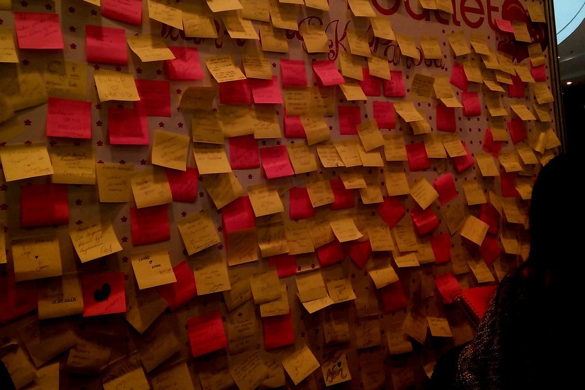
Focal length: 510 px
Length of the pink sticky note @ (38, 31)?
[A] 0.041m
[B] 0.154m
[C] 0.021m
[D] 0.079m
D
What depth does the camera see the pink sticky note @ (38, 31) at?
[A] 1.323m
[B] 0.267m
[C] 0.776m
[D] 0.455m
C
